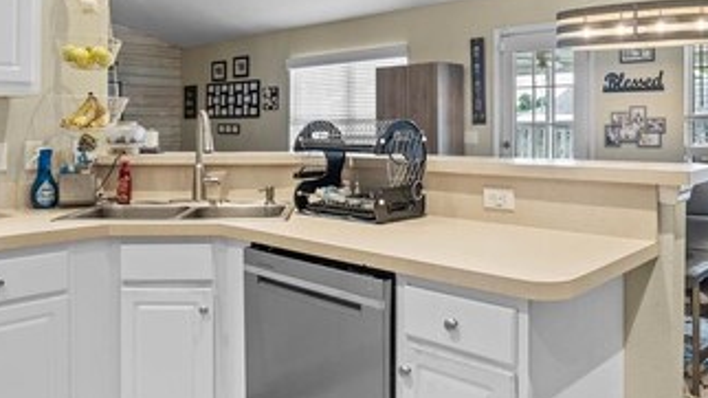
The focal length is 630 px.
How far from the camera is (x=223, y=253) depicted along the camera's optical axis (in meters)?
2.17

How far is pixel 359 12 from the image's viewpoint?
21.5ft

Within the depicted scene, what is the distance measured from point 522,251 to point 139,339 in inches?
52.8

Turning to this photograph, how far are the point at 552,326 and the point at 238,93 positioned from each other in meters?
7.35

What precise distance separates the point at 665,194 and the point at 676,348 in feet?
1.46

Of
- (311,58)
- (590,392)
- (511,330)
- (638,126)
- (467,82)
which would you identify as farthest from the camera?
(311,58)

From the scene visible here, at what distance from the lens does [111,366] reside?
2248mm

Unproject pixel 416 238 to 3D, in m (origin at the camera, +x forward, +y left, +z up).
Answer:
(1.87, -0.18, -0.11)

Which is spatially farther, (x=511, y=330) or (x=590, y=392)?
(x=590, y=392)

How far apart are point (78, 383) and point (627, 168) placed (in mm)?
1897

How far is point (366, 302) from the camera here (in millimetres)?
1723

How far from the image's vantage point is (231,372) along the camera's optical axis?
221 cm

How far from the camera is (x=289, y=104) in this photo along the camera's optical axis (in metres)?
7.75

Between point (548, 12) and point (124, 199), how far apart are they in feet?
13.2

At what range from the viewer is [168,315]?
7.28 ft

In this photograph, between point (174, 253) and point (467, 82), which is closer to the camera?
point (174, 253)

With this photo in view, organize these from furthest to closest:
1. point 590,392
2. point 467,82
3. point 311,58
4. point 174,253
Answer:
1. point 311,58
2. point 467,82
3. point 174,253
4. point 590,392

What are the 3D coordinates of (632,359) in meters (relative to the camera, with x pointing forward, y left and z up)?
(1.90, -0.81, -0.46)

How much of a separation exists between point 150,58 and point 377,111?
14.1 ft

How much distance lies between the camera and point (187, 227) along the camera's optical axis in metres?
2.15

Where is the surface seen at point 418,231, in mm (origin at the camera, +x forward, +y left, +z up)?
(1992, -204, -95)

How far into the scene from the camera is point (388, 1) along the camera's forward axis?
6.12 m

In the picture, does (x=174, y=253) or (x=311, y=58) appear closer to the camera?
(x=174, y=253)
